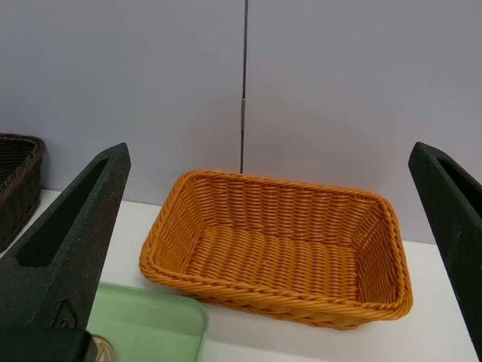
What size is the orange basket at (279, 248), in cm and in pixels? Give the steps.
Actual size ≈ 30.1 cm
Edges: (148, 233), (407, 267)
Apparent size = sqrt((407 - 148)^2 + (267 - 233)^2) = 261 px
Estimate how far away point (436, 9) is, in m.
0.373
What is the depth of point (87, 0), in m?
0.434
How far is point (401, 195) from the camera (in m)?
0.517
